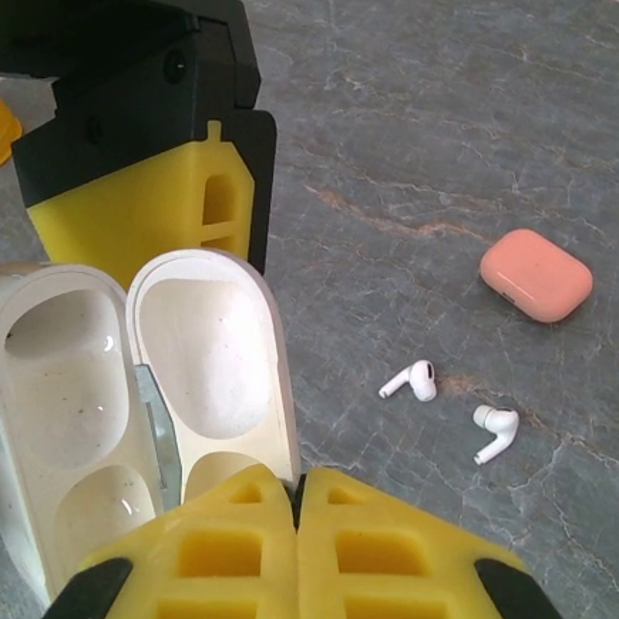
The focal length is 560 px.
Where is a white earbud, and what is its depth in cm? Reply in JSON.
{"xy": [500, 421], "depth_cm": 28.8}
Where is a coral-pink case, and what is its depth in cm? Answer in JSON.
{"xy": [544, 279], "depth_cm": 31.9}
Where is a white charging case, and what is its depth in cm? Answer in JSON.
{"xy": [50, 349], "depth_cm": 8.2}
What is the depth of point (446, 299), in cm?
34.7
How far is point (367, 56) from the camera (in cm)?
48.8
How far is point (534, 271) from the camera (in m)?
0.323
